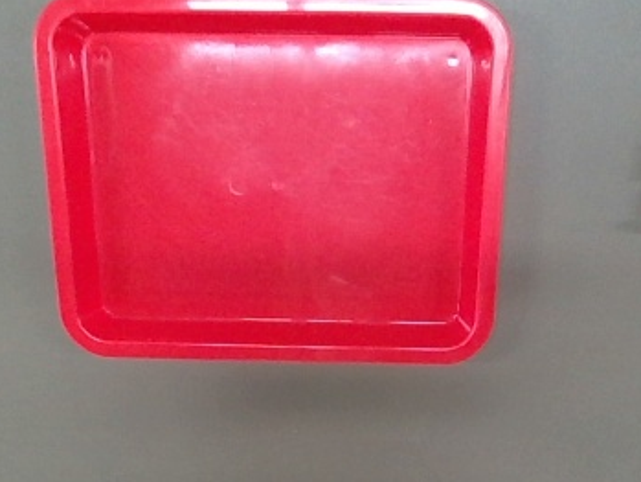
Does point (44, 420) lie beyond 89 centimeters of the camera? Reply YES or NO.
NO
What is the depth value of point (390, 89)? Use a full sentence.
The depth of point (390, 89) is 53.3 centimeters.
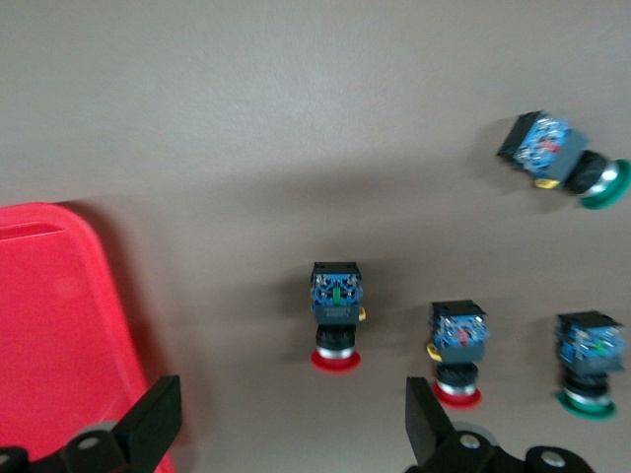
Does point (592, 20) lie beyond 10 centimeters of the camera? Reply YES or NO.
YES
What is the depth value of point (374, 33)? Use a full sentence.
The depth of point (374, 33) is 25.1 centimeters.
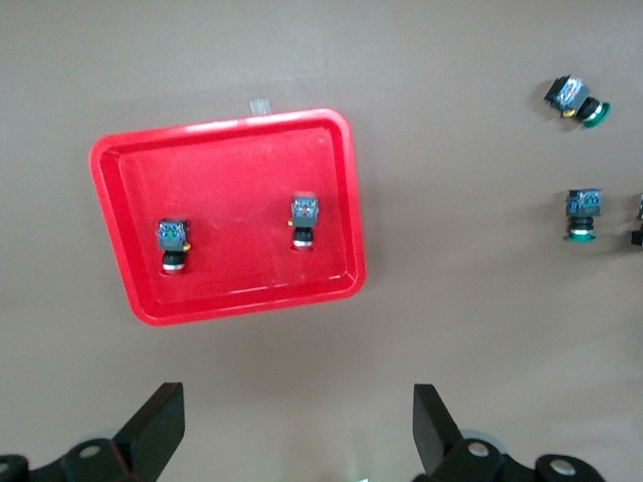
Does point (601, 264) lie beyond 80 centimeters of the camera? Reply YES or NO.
NO
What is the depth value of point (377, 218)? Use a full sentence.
The depth of point (377, 218) is 56.3 centimeters.
